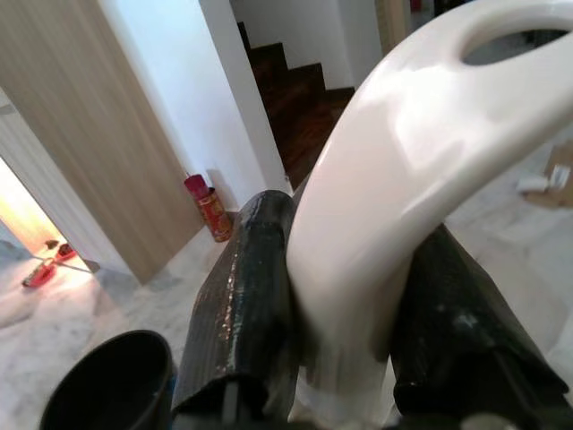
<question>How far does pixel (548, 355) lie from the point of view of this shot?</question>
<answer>837 millimetres.</answer>
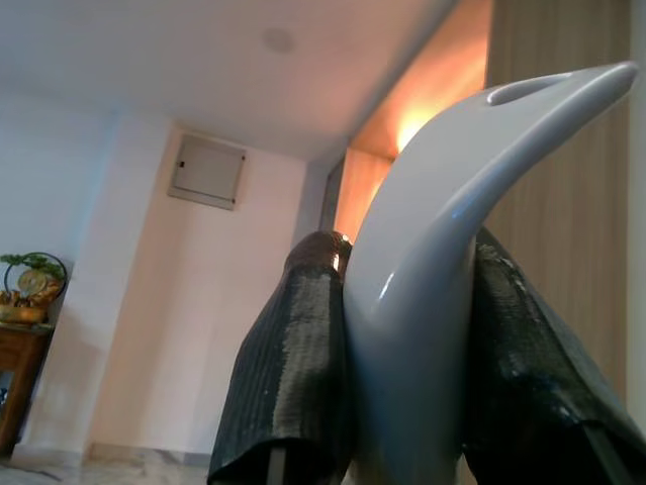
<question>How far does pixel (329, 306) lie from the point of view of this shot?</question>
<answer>62 millimetres.</answer>
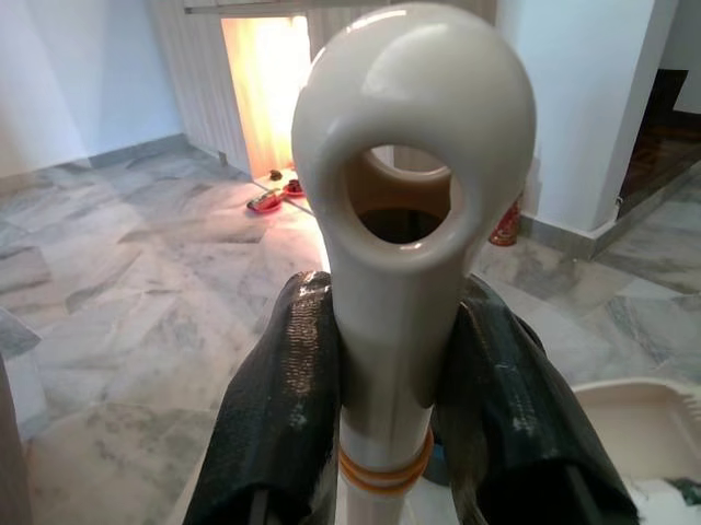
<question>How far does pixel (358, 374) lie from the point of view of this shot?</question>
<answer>78 millimetres.</answer>
